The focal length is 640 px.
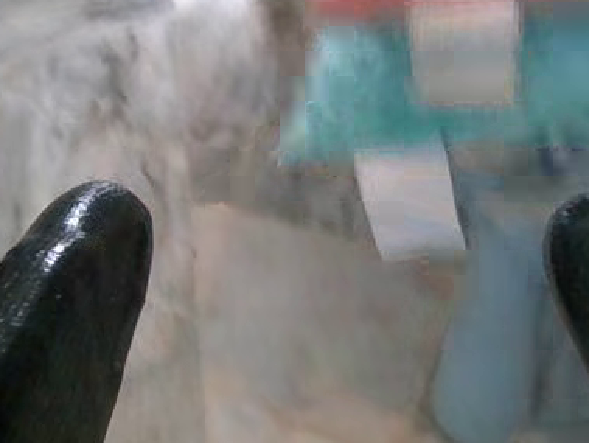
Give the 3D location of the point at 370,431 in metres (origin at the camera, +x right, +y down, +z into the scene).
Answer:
(0.072, 0.196, 0.605)

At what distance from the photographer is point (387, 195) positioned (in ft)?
1.119

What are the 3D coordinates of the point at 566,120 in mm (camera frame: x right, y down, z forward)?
(134, -50, 303)

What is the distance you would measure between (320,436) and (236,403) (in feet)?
0.315

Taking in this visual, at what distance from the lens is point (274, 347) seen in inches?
27.21

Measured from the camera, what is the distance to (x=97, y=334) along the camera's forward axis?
0.269ft

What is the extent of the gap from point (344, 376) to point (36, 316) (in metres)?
0.604

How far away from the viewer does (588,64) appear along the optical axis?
11.71 inches

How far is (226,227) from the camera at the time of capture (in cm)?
81.2

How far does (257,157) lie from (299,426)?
1.232 feet

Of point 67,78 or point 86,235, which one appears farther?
point 67,78

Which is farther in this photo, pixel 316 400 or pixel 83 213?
pixel 316 400

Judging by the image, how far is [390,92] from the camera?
0.307 metres

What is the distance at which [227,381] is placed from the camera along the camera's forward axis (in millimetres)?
678

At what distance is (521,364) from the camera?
0.490 meters

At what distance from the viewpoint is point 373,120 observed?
322mm

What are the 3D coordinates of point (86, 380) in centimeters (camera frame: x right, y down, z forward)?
(-2.5, 1.9, 7.9)

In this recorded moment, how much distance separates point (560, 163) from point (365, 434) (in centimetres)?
36.6

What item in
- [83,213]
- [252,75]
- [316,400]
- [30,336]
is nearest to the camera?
[30,336]

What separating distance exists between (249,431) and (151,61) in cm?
65.1

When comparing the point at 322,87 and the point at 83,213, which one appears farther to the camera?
the point at 322,87

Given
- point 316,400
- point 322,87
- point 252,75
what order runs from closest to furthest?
point 322,87, point 316,400, point 252,75
